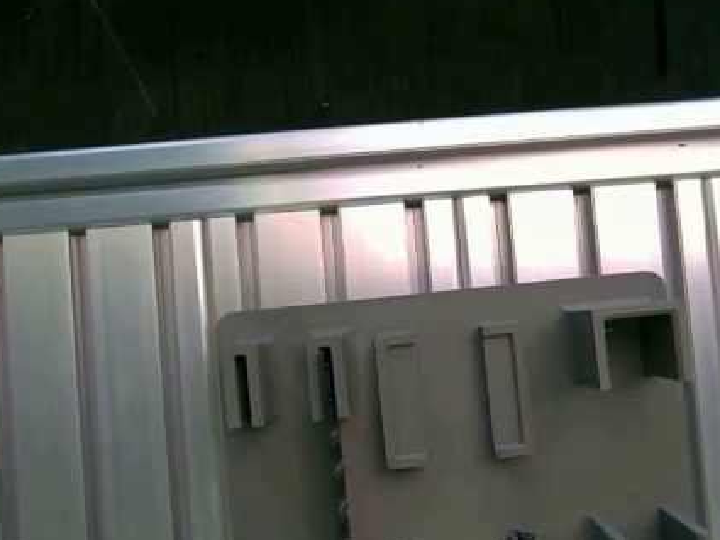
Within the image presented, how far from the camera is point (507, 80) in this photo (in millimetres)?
1139

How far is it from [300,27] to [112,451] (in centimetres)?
98.7

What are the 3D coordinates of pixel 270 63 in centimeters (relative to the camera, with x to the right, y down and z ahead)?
(-15.1, -35.1, 116.5)

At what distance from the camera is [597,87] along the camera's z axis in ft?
3.702

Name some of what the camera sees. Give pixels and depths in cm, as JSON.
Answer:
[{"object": "grey tray", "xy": [544, 490], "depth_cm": 29.5}, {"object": "counter", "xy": [70, 430], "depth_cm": 31.6}]

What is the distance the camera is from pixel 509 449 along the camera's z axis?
28.6 cm

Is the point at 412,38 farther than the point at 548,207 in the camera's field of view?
Yes

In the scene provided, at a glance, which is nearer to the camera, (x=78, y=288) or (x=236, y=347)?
(x=236, y=347)

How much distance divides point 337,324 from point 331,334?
0.066 feet

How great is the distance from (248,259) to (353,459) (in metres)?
0.104

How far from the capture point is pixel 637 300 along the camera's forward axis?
0.299 metres

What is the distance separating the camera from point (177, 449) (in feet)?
1.025

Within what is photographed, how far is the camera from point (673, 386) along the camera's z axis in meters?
0.296

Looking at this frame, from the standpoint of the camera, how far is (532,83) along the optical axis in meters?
1.135

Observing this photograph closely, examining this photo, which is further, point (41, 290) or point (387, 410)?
point (41, 290)

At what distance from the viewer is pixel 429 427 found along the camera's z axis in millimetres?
300

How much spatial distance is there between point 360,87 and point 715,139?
35.27 inches

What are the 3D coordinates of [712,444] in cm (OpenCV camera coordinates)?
(16.2, 8.0, 29.5)
